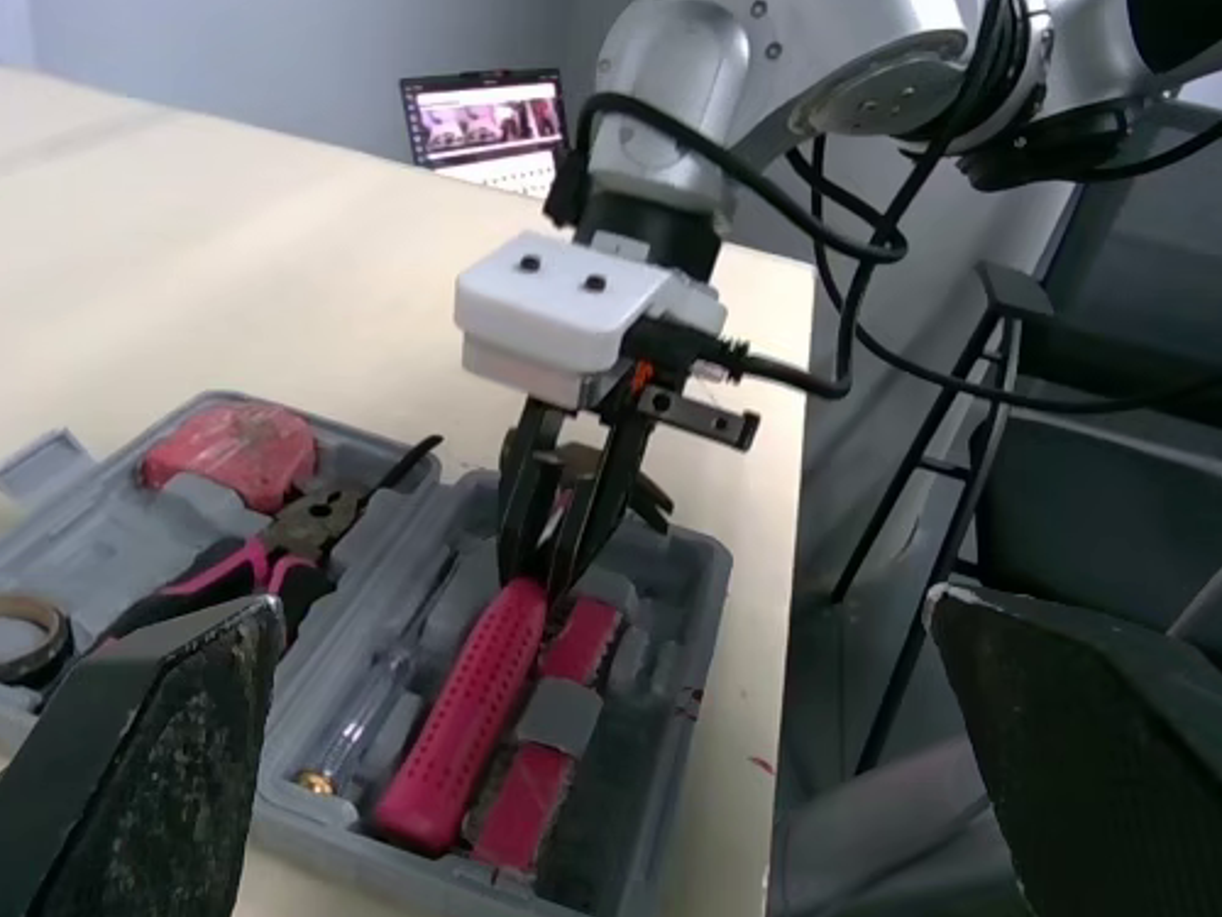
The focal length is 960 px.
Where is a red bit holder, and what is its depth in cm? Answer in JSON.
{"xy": [424, 808], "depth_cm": 25.9}
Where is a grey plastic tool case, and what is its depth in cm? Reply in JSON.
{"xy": [96, 541], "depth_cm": 33.9}
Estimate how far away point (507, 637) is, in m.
0.317
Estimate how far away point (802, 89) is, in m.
0.289
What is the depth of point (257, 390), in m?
0.457
